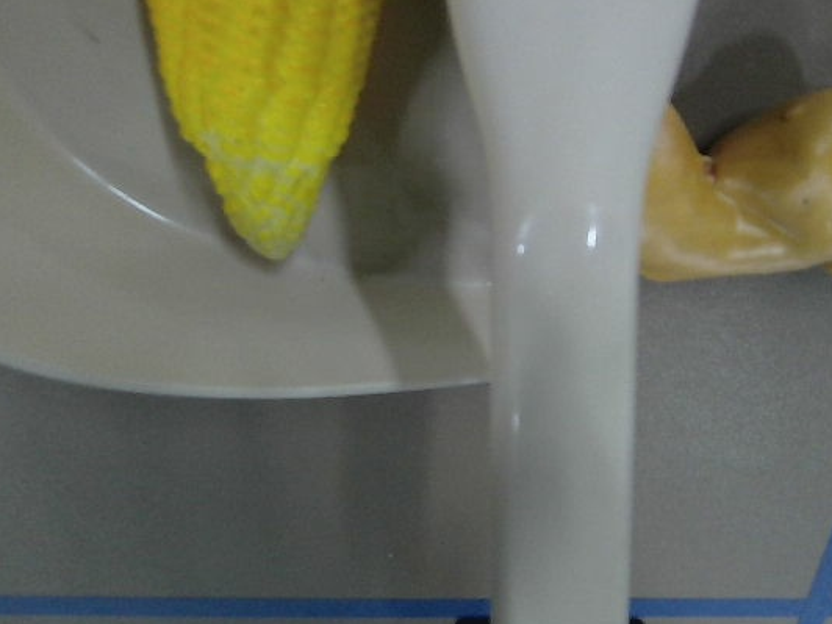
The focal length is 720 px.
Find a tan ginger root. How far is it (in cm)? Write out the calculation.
Location: (796, 190)
Opposite edges: (814, 94), (814, 265)
Apparent size = 265 - 94 = 171 px
True size ≈ 4.1 cm
Depth = focal length · true size / apparent size = 720 · 4.1 / 171 = 17.3 cm
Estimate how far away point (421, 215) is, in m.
0.187
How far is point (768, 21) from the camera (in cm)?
17.2
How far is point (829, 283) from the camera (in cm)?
20.5
